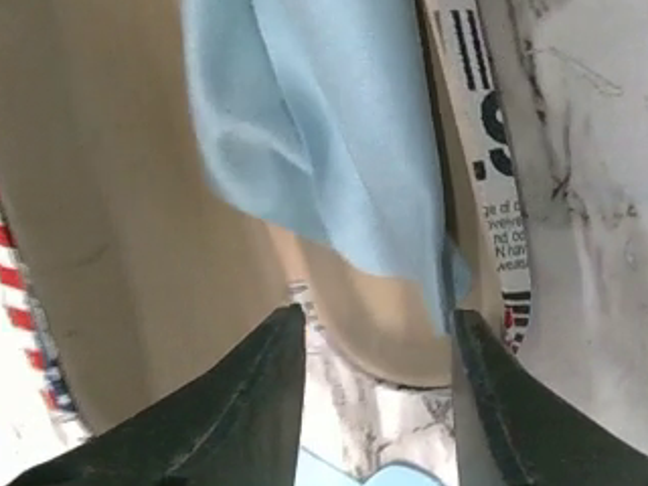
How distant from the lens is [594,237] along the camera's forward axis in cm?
15.5

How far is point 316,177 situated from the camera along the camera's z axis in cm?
16.8

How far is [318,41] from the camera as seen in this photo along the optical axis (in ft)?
0.477

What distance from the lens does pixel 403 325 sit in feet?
0.577

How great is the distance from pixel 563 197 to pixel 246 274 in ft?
0.237

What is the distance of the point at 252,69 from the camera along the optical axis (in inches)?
6.50

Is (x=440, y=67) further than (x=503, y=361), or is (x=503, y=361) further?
(x=440, y=67)

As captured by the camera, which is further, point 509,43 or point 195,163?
point 195,163

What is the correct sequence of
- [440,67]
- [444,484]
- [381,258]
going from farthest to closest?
[444,484], [381,258], [440,67]

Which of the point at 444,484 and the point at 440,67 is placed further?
the point at 444,484

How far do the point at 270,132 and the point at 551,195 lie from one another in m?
0.059

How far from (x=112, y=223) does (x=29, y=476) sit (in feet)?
0.284

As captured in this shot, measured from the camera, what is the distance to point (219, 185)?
0.171 meters

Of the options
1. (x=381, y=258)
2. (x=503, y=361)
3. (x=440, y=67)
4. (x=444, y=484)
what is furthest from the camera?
(x=444, y=484)

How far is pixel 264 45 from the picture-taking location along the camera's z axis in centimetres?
16.5

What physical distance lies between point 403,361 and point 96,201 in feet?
0.239

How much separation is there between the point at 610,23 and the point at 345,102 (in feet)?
0.170

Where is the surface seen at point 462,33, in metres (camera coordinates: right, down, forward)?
(0.024, -0.036, 0.133)

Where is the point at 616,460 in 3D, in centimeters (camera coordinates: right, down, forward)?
(2.9, 2.2, 7.6)

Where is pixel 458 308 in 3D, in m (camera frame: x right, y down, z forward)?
(0.026, 0.013, 0.153)

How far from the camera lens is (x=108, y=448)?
87mm

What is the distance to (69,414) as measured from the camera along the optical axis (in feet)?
0.491
